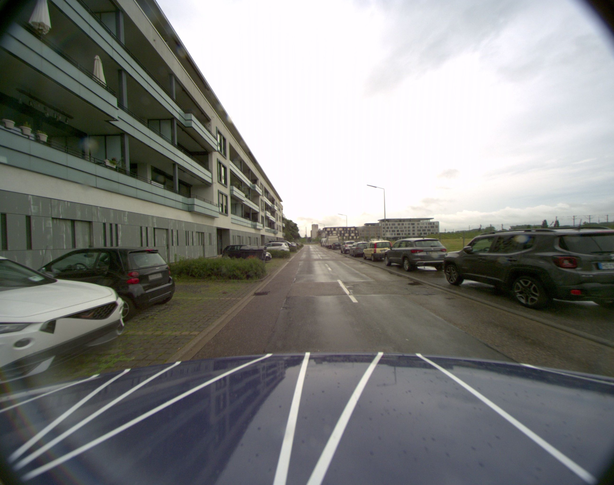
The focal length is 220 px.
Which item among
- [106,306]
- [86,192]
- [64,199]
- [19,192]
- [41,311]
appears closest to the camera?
[41,311]

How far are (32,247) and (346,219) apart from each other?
54.1 m

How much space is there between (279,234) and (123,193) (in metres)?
58.4

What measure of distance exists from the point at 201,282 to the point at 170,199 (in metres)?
9.92

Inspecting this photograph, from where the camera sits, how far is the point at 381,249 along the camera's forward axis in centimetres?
1567

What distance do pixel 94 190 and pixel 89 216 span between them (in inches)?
48.5

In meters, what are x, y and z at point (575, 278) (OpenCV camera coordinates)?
(4.84, 0.61, 3.90)

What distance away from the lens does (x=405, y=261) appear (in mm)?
10499

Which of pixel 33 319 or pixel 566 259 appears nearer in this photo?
pixel 33 319

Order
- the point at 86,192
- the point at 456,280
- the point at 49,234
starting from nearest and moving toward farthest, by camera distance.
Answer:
1. the point at 456,280
2. the point at 49,234
3. the point at 86,192

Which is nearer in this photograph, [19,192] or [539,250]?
[539,250]

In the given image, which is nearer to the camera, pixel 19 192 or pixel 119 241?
pixel 19 192

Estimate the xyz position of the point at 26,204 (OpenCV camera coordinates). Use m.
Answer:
(-10.05, -1.45, 7.70)

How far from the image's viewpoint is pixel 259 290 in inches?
320

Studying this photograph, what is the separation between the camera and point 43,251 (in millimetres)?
8151

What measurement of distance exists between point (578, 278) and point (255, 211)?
42.1m

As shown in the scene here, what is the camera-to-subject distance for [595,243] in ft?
13.0

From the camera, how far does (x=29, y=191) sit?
780cm

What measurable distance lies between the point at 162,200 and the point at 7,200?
795 centimetres

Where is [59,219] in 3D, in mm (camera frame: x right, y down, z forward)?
(-10026, -1012, 8679)

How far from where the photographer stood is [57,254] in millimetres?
8735

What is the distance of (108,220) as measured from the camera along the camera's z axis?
35.6ft

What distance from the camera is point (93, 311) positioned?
2972 mm
